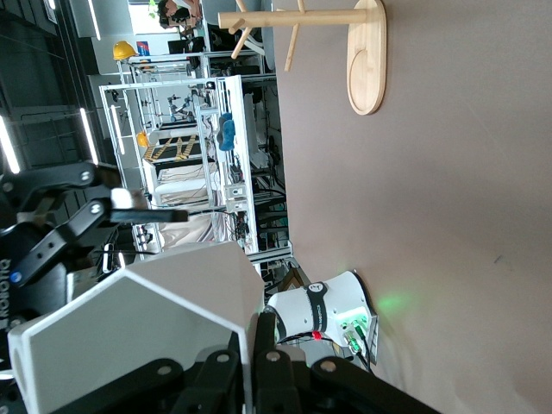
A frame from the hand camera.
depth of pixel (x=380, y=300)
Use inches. Maybe 28.6 in.
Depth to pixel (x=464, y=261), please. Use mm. The camera is 475 mm from pixel (x=464, y=261).
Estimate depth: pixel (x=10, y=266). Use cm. That's 22.3 cm.
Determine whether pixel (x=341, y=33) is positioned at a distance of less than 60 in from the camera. Yes
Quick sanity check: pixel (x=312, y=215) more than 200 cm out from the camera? No
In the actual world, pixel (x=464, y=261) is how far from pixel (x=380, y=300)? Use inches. Roughly 11.2 in.
